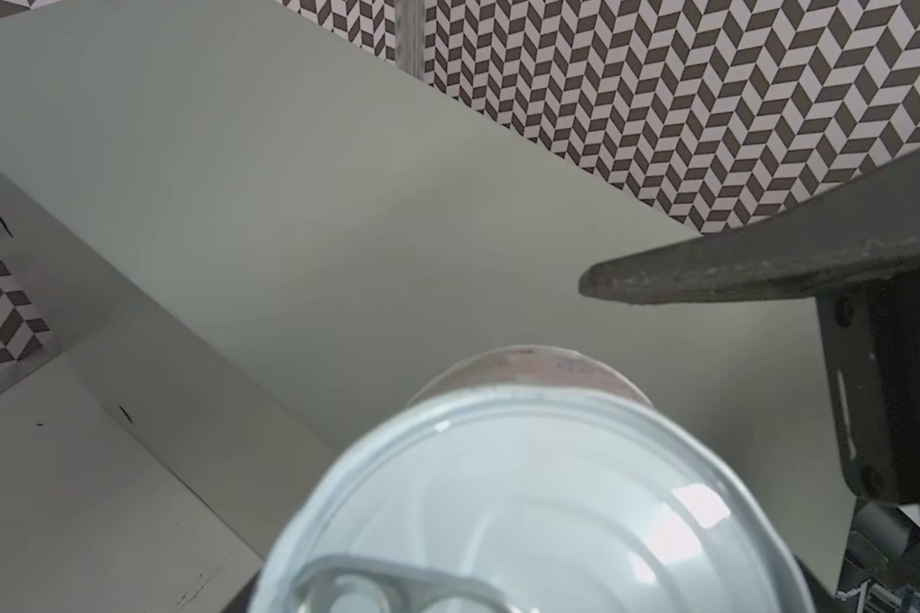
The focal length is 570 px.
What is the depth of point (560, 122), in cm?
87.2
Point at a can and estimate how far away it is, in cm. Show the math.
Pixel: (528, 564)
Opposite edges: (277, 541), (782, 541)
Apparent span = 782 - 277 = 505 px
Actual span ~ 6.3 cm
Distance from the camera = focal length * actual span / apparent span = 570 * 6.3 / 505 = 7.1 cm
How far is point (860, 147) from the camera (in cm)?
68.1
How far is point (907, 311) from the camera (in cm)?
14.1
